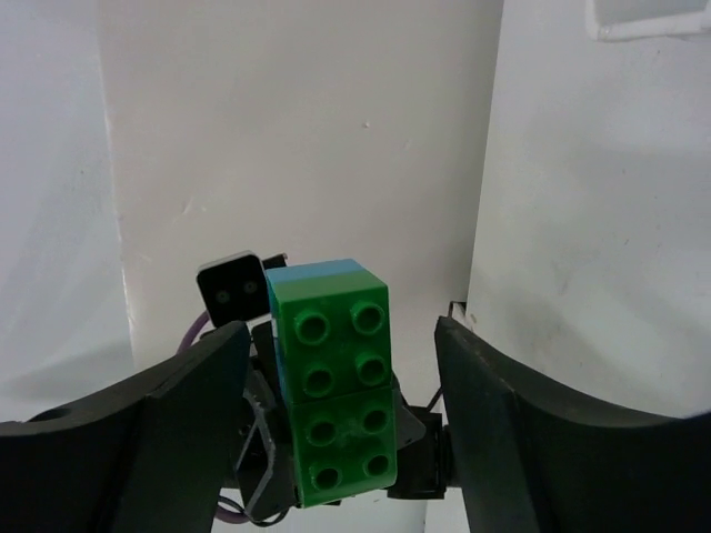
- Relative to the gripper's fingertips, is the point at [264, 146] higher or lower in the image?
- higher
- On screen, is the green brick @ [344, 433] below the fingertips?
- yes
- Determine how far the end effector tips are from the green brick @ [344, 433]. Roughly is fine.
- 4 cm
